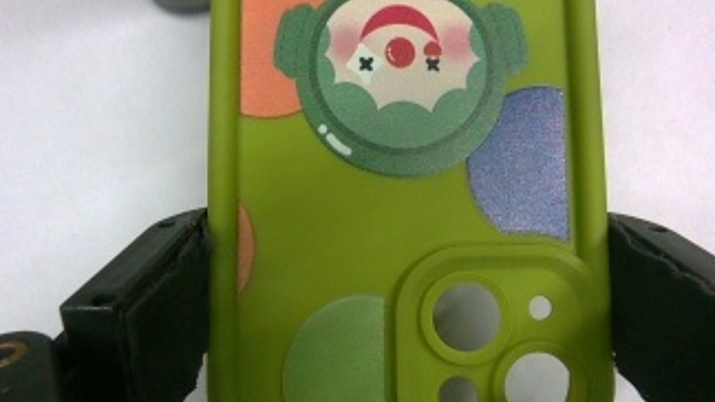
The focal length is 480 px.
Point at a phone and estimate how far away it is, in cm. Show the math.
Location: (409, 283)
Edges: (210, 214), (605, 214)
Size in the image = 605 - 210 = 395 px
Physical size ≈ 6.8 cm
Distance = focal length × physical size / size in the image = 480 × 6.8 / 395 = 8.3 cm
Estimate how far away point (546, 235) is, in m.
0.082
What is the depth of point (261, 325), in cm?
8.1
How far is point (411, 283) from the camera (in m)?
0.081
